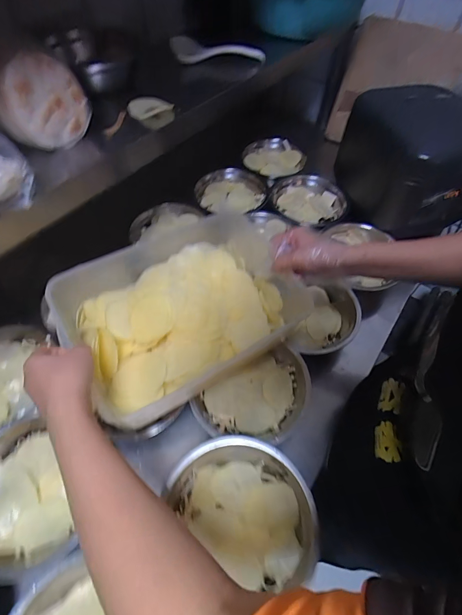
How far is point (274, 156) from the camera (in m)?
0.900
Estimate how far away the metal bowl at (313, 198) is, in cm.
80.8
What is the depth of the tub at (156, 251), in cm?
47.6
